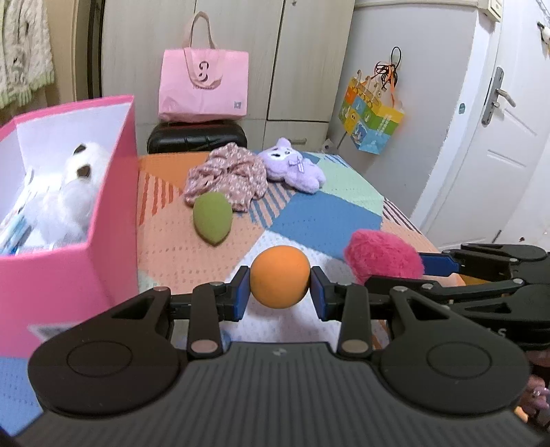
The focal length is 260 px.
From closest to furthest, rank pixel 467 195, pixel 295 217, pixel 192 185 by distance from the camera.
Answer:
pixel 192 185, pixel 295 217, pixel 467 195

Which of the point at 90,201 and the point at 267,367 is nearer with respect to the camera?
the point at 267,367

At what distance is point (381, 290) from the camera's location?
16.0 cm

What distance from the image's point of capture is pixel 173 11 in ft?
2.176

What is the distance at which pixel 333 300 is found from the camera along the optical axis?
10.3 cm

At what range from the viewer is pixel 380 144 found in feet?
2.854

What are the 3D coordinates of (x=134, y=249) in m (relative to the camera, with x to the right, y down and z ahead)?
(-0.132, 0.034, 0.210)

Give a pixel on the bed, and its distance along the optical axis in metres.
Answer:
(329, 220), 0.311 metres

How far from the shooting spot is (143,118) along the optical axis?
34.40 inches

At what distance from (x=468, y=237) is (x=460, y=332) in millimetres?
1330

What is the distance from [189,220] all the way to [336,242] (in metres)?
0.163

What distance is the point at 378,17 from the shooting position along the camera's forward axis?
805 millimetres

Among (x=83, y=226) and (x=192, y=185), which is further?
(x=192, y=185)

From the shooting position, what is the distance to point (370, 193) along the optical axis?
39.3cm

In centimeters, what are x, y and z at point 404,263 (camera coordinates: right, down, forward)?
(9.7, 3.9, 17.7)

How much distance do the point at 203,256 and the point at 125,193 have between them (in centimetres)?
9.3

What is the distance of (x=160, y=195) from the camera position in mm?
297

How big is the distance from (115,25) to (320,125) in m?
1.053
